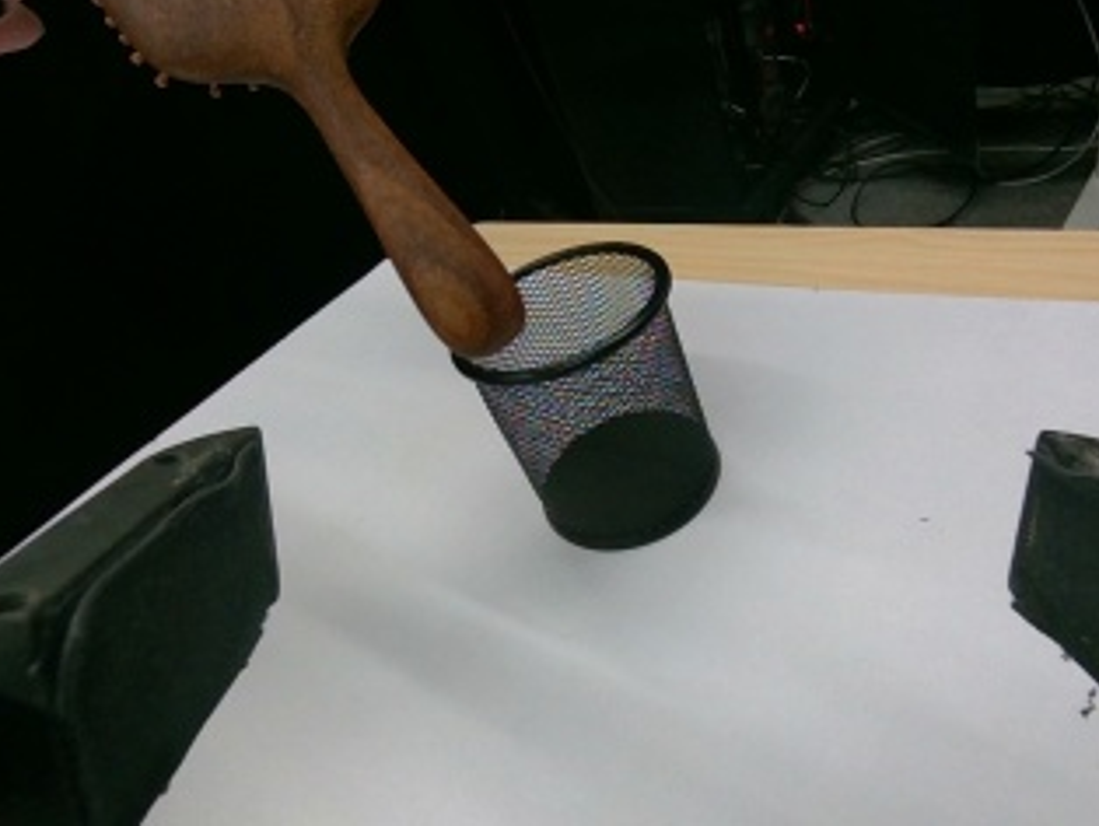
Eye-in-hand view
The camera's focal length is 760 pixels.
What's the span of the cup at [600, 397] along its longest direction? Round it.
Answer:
13 cm
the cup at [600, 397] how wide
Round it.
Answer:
7 cm
